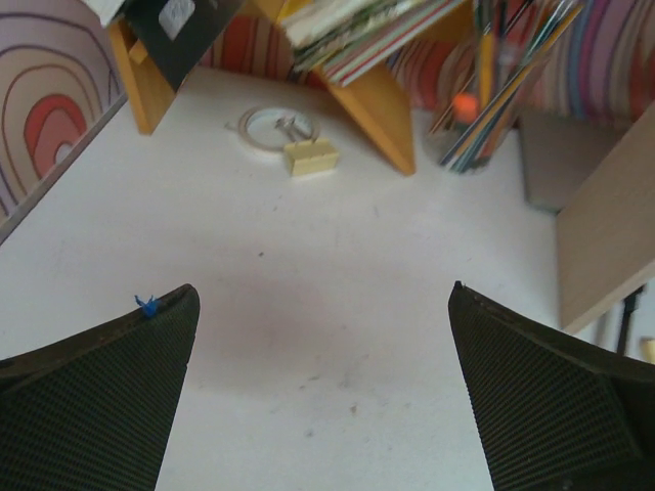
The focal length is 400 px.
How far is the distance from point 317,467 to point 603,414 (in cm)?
22.4

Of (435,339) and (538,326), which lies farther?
(435,339)

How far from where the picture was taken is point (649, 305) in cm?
37.5

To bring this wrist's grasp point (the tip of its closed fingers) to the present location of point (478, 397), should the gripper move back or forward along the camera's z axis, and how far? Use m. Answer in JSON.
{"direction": "back", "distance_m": 0.027}

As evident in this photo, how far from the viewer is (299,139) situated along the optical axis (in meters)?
0.45

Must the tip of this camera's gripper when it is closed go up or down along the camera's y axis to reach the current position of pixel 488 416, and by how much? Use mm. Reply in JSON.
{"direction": "down", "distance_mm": 32}

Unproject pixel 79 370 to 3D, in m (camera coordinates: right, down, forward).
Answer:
(-0.049, 0.025, 0.079)

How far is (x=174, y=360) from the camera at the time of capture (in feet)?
0.41

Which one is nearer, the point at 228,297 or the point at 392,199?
the point at 228,297

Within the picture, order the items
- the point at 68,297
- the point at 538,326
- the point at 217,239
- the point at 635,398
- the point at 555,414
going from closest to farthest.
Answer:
the point at 635,398
the point at 555,414
the point at 538,326
the point at 68,297
the point at 217,239

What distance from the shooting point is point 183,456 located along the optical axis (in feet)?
0.82

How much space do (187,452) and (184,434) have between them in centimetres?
1.2

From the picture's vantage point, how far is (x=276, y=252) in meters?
0.36

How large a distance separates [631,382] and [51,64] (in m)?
0.54

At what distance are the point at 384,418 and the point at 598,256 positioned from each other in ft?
0.72

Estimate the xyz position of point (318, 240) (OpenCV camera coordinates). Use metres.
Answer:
(-0.008, -0.004, 0.373)

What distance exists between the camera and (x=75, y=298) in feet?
1.00

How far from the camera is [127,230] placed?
35.2 cm

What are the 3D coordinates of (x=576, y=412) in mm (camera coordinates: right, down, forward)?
(47, 31, 74)

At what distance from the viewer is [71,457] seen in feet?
0.25

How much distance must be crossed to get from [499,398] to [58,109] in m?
0.52

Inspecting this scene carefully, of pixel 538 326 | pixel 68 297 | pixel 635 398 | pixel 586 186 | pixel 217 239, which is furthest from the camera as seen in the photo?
pixel 586 186

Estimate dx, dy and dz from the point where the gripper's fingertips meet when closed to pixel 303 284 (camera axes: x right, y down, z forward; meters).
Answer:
(-0.019, 0.016, 0.191)

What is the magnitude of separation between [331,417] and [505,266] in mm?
222

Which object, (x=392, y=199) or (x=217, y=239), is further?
(x=392, y=199)

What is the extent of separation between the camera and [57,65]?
1.409ft

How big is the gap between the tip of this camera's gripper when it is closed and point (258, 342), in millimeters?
170
